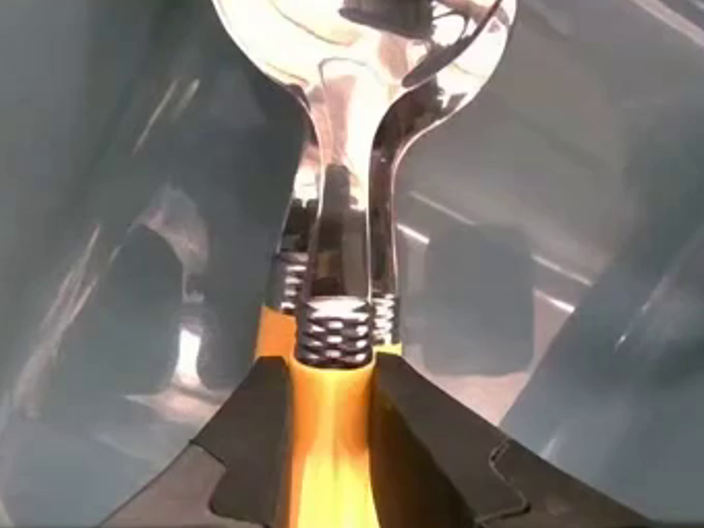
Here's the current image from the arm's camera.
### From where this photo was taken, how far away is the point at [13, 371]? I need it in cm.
roughly 13.2cm

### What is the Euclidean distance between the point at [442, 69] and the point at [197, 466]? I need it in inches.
roughly 2.5in

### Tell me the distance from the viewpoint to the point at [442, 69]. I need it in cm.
roughly 9.6cm

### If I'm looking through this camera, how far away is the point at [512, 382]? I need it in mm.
roughly 144mm

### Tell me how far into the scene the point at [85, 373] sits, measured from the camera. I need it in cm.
roughly 13.5cm

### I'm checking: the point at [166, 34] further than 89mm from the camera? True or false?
true

